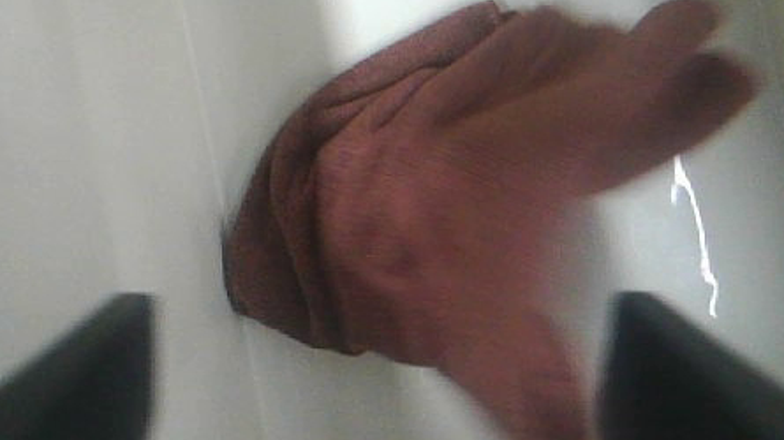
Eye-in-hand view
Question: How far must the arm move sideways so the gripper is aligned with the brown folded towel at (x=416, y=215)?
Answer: right by 0.017 m

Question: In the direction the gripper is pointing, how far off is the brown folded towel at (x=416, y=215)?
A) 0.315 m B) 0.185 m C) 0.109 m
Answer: B

